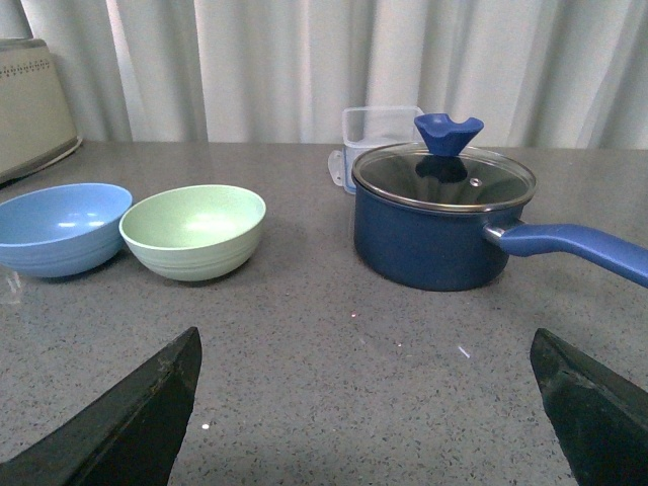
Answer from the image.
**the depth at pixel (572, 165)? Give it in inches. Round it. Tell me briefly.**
I'd say 26 inches.

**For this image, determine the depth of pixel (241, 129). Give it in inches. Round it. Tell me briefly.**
Estimated at 30 inches.

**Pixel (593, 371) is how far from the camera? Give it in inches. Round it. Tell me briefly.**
Estimated at 3 inches.

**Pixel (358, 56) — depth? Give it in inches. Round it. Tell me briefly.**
Approximately 27 inches.

